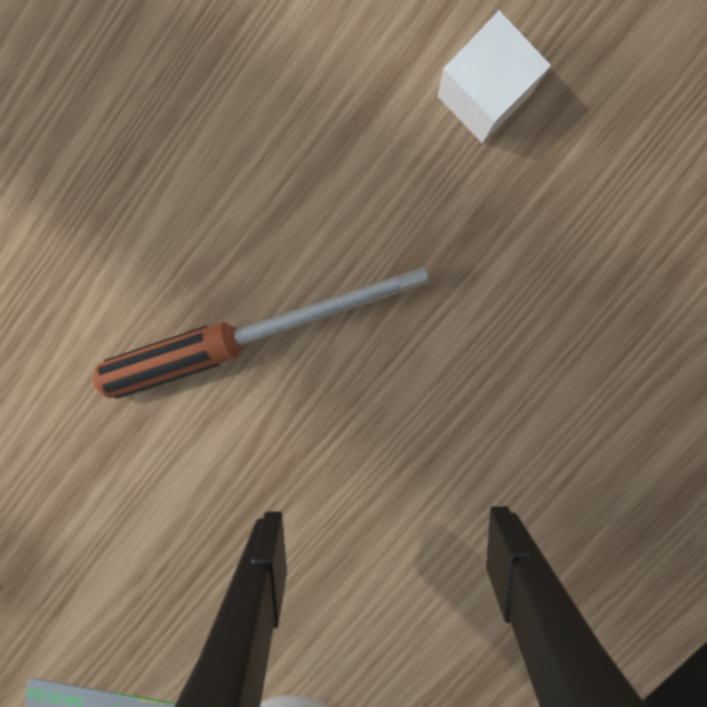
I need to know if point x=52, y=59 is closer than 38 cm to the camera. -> yes
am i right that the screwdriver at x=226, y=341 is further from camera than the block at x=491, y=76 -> yes
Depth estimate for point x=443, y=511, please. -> about 19.0 cm
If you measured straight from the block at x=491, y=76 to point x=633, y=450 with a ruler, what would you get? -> about 13.5 cm
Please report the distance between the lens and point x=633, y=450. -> about 18.2 cm
